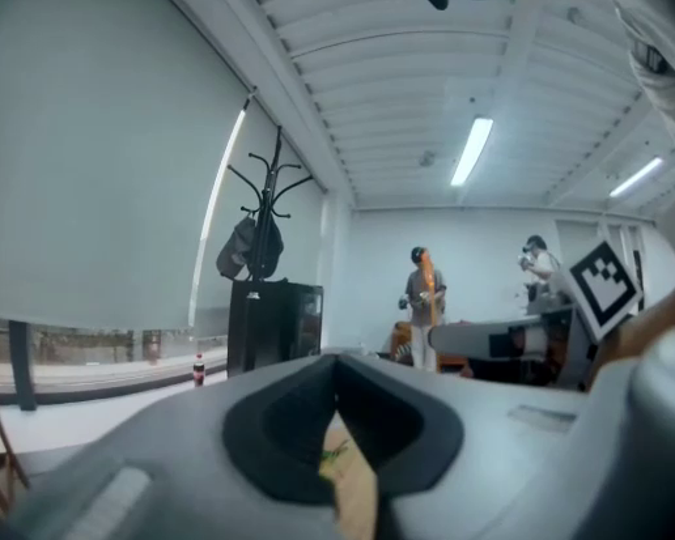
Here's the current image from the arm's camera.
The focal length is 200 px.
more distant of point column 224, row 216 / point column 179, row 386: point column 224, row 216
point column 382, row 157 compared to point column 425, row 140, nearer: point column 425, row 140
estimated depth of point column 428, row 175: 2.68 m
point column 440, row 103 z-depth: 1.46 m
